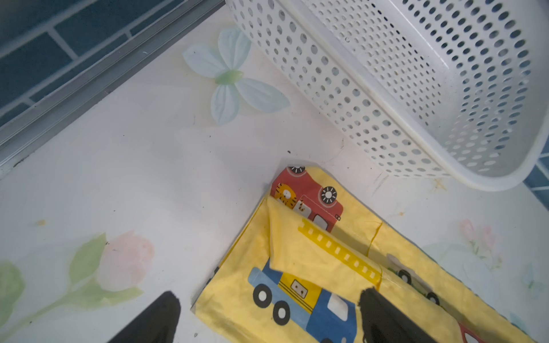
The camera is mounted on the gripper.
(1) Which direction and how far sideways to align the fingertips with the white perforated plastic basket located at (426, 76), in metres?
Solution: 0.225 metres to the right
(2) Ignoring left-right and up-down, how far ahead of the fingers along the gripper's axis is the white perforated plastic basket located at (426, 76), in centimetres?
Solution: ~24.6 centimetres
